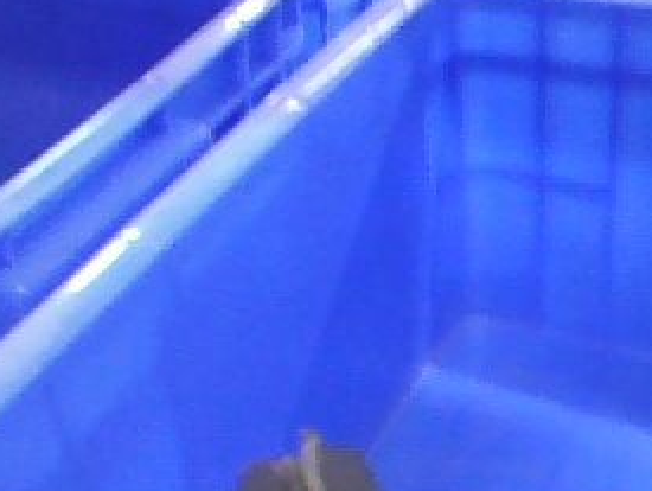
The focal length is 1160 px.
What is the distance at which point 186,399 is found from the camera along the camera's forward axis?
0.33 m

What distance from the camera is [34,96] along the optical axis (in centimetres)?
58.6

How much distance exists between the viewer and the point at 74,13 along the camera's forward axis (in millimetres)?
542

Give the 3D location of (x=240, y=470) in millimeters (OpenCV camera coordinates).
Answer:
(-27, 72, 372)

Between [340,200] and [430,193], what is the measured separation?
0.08 meters

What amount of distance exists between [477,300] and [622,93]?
0.402 feet

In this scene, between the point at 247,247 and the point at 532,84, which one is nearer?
the point at 247,247

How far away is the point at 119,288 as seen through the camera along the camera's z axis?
0.29 meters

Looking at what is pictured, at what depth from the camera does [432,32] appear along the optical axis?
44.7 centimetres

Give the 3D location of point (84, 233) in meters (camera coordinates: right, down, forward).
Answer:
(-0.075, -0.004, 0.361)

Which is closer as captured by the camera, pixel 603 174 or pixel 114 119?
pixel 114 119

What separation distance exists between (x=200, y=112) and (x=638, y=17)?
0.16 meters

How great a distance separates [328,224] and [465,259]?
0.12 m

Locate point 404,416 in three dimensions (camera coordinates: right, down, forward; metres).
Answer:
(0.032, 0.070, 0.482)

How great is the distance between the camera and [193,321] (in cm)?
33.0

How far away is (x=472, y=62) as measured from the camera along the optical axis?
46.1 centimetres

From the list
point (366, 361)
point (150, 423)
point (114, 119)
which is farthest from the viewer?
point (366, 361)

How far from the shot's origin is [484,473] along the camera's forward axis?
454mm

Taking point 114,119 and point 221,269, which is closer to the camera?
point 221,269

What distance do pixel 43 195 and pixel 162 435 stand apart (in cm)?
8.0

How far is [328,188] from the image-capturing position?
0.39 metres

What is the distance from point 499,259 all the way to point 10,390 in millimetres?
283

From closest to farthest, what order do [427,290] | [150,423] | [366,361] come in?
[150,423], [366,361], [427,290]
